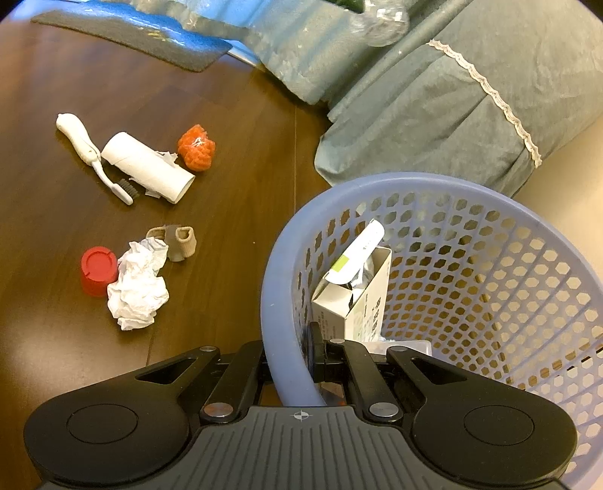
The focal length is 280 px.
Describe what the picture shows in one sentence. A black gripper is in front of a perforated plastic container with a white box inside, while a brush, a white roll, crumpled paper and other small items lie on the floor nearby.
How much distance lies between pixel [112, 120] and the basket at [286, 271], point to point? 40.5 cm
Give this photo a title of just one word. Tidying
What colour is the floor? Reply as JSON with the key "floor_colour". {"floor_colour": "brown"}
